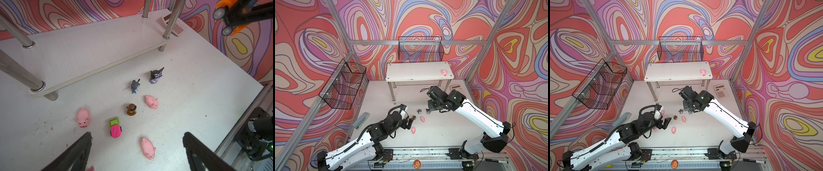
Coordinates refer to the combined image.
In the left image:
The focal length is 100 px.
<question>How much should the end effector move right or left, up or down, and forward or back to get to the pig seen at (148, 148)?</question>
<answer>Move the gripper 2.9 centimetres right, 15.7 centimetres down and 8.4 centimetres forward.</answer>
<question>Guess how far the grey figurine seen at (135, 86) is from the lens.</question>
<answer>30.8 centimetres.</answer>
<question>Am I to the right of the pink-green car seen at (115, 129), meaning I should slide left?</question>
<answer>yes</answer>
